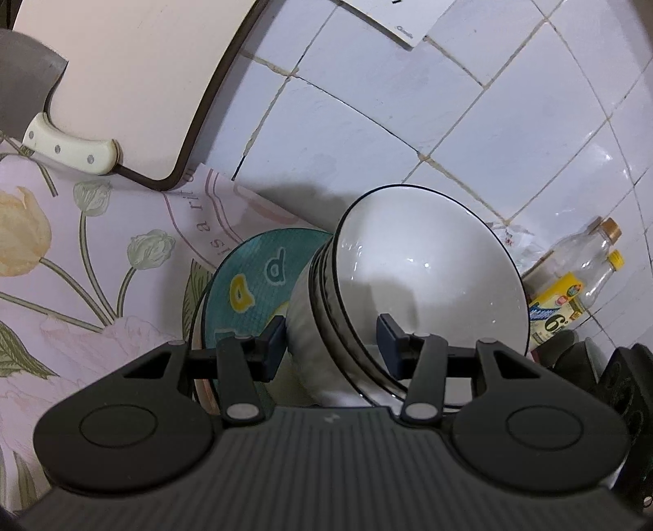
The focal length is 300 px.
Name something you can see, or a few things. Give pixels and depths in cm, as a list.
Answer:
- counter (94,278): 15.4 cm
- teal plate (253,281): 19.4 cm
- tiled wall (408,114): 25.6 cm

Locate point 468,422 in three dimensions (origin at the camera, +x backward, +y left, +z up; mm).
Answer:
(-53, -30, -36)

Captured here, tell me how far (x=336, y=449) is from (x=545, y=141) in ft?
1.175

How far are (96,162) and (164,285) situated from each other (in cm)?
12.3

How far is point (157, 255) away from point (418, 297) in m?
0.183

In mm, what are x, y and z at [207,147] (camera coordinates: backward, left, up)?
(-274, 122, 106)

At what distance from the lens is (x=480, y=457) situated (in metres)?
0.043

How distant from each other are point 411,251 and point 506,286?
0.065 meters

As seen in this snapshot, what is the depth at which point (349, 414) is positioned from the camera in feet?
0.196

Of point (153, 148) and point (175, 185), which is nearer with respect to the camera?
point (153, 148)

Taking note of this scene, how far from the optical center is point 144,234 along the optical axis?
0.199 m

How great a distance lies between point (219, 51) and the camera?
17.4 cm

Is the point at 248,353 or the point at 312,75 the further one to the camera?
the point at 312,75

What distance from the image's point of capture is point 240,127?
26.3cm

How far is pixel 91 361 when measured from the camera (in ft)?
0.406

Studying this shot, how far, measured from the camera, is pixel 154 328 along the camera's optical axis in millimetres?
163

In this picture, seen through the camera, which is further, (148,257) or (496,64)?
(496,64)

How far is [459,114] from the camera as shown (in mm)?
253
